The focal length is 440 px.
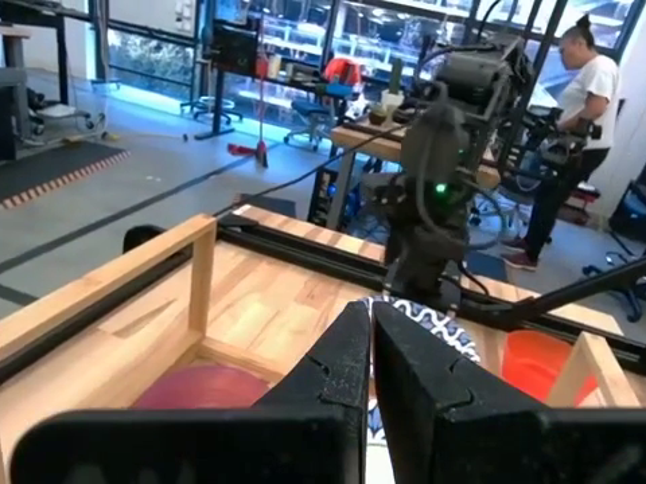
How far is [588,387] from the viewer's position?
39.8cm

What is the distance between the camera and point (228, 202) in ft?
10.830

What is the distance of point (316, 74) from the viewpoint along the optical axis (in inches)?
182.49

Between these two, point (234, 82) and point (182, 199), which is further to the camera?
point (234, 82)

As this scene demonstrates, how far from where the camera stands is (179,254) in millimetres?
686

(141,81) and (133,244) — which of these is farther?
(141,81)

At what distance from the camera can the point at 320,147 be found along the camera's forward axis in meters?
4.966

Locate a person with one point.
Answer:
(582, 81)

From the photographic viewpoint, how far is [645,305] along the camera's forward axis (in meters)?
3.067

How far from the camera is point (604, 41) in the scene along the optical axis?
4490 mm

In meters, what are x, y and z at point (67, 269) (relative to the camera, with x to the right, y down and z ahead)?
(-1.241, 0.135, 2.123)

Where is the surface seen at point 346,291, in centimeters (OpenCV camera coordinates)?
(3.9, 8.1, 71.9)

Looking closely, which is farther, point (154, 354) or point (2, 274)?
point (2, 274)

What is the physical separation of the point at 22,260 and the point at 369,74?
11.927 feet

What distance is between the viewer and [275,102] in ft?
16.191

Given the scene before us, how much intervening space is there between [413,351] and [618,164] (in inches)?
227.41

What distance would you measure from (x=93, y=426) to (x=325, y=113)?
4.992 m

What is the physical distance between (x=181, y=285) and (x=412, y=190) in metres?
0.360
